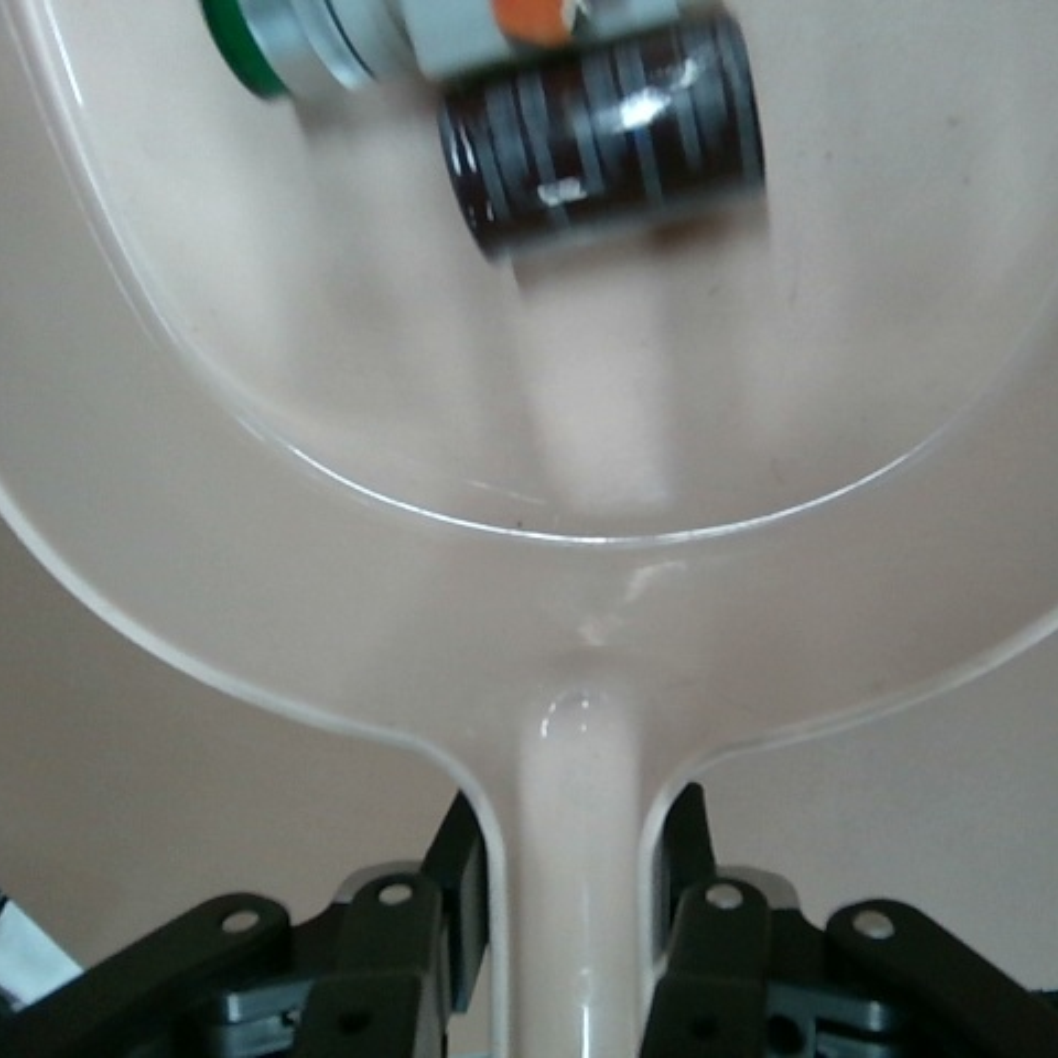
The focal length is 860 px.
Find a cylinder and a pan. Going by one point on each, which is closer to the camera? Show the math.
Cylinder: pixel (607, 137), depth ≈ 15.4 cm
Pan: pixel (583, 422), depth ≈ 17.6 cm
Compare the depths: 15.4 < 17.6
Closer: cylinder
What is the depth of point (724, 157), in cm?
15.5
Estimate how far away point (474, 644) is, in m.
0.160
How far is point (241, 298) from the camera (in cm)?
17.0
